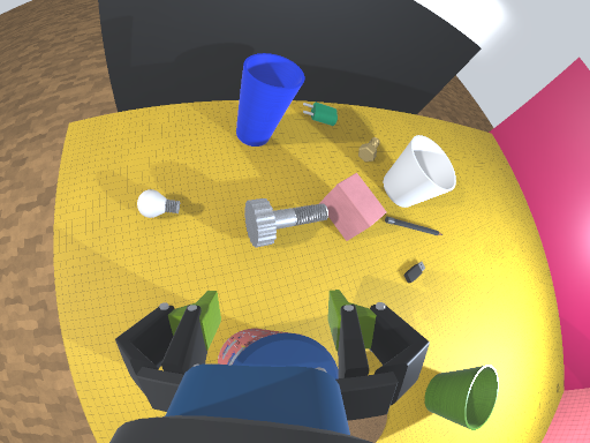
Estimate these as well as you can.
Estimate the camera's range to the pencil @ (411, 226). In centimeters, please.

It's about 35.1 cm away.

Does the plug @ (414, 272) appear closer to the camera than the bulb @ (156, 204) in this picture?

No.

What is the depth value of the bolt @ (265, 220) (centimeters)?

Approximately 23.5 cm.

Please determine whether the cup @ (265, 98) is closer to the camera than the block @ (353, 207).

Yes.

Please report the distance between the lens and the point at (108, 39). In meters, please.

About 0.351 m from the camera.

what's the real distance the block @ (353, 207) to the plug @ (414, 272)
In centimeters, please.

Close to 14.2 cm.

